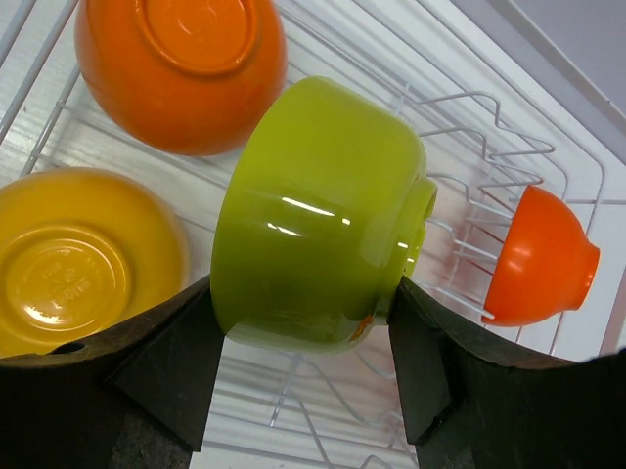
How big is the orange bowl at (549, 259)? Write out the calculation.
True size ≈ 8.7 cm
Edge pixels: (527, 324), (567, 207)
Size in the image = √((567 - 527)² + (324 - 207)²) = 124 px
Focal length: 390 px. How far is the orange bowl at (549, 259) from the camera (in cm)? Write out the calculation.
Depth = focal length × true size / size in the image = 390 × 8.7 / 124 = 27.4 cm
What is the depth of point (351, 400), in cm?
31.4
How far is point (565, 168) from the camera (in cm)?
41.5
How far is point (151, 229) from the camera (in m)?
0.186
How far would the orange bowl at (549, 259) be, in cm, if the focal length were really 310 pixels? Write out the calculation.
Depth = focal length × true size / size in the image = 310 × 8.7 / 124 = 21.8 cm
